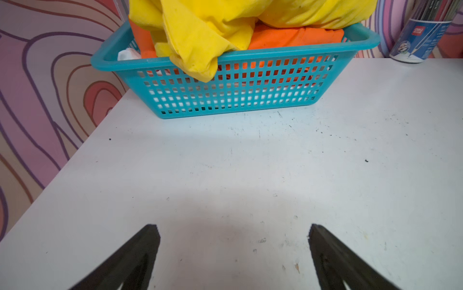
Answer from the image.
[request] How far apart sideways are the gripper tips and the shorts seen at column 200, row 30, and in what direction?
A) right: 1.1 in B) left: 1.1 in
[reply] B
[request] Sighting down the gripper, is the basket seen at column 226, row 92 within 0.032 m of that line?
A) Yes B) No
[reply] B
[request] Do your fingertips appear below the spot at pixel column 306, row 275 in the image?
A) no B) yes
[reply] A
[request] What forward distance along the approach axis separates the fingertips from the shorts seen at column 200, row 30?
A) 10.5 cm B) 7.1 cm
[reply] A
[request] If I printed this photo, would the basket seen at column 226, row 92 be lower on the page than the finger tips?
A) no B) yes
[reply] A
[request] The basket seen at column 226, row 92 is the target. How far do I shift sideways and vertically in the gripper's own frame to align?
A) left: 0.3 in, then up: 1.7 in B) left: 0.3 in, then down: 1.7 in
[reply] A
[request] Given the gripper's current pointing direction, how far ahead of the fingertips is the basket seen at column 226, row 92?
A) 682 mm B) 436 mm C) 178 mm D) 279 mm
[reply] C
